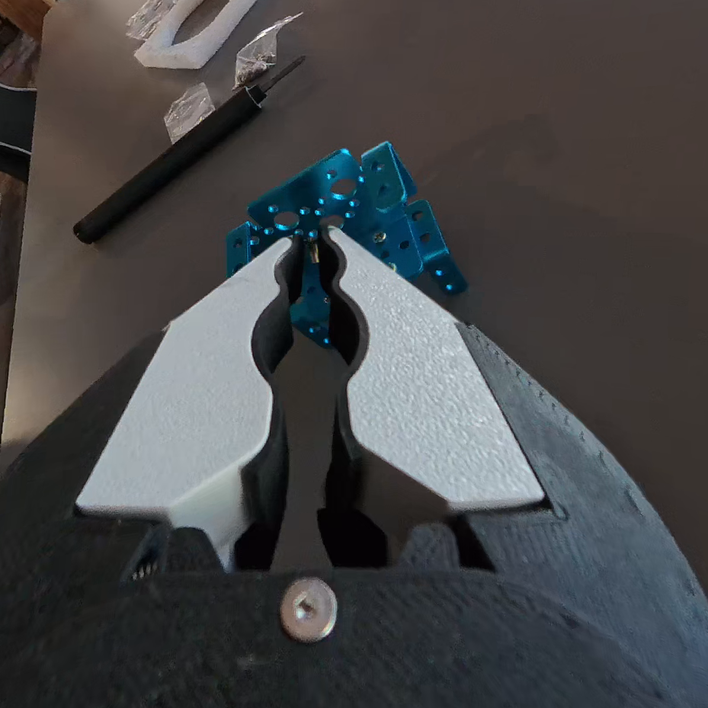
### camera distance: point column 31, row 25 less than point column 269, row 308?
no

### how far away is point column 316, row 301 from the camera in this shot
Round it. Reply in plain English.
The distance from the camera to point column 316, row 301 comes out to 15 centimeters.

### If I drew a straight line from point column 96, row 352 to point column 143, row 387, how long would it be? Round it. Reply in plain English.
A straight line from point column 96, row 352 to point column 143, row 387 would be 21 centimeters long.

